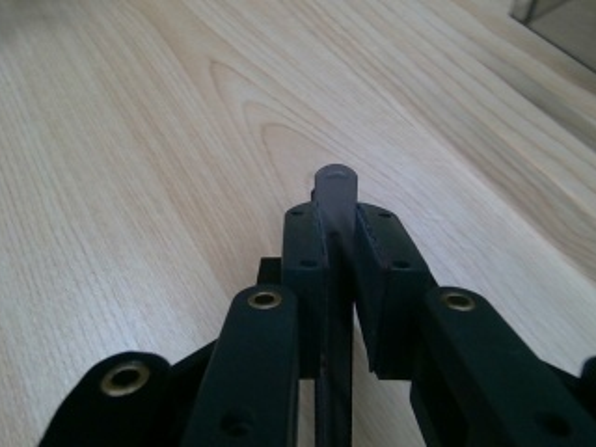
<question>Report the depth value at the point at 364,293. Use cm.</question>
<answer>Around 8.6 centimetres.</answer>
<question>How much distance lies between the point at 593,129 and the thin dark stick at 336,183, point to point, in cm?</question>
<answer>11.6 centimetres</answer>
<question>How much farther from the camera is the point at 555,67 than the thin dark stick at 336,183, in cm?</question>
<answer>7.0 centimetres farther.</answer>
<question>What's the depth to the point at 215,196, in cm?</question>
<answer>Estimated at 14.1 centimetres.</answer>
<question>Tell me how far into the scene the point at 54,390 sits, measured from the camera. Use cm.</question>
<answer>I'd estimate 11.1 centimetres.</answer>
